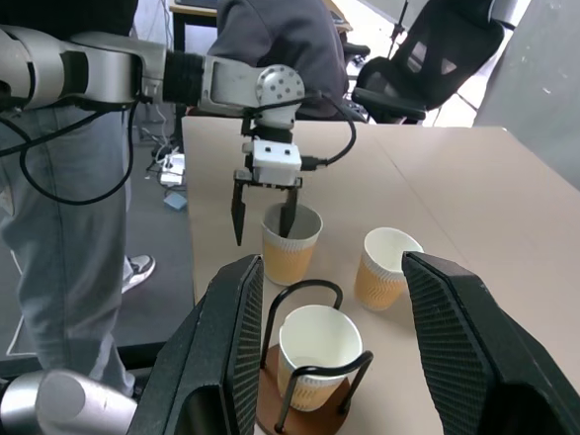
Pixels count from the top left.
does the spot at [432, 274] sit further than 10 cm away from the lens no
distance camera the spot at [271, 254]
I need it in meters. The camera is 0.456 m from the spot at [271, 254].
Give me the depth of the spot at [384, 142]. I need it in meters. Roughly 0.799 m.
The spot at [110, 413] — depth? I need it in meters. Around 0.401 m.
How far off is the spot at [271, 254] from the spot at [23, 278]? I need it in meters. About 0.560 m apart.
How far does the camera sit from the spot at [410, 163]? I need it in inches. It's about 29.6 in away.
